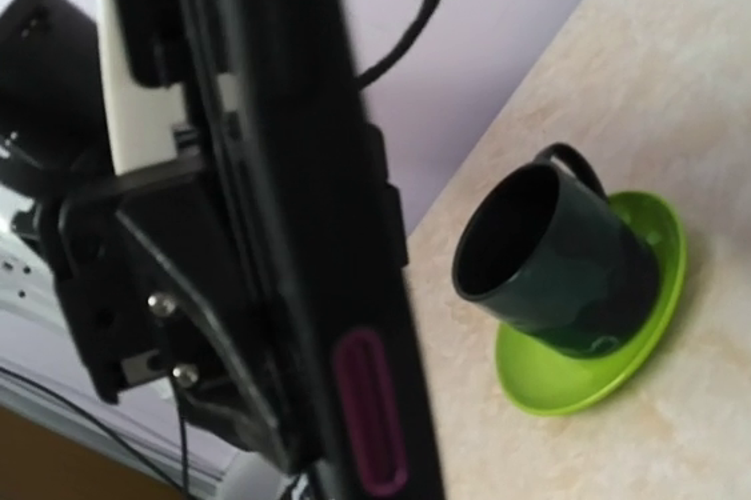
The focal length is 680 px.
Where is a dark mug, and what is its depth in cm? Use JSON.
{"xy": [547, 258], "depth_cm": 32.4}
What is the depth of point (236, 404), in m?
0.156
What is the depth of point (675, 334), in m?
0.344
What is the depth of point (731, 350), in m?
0.307
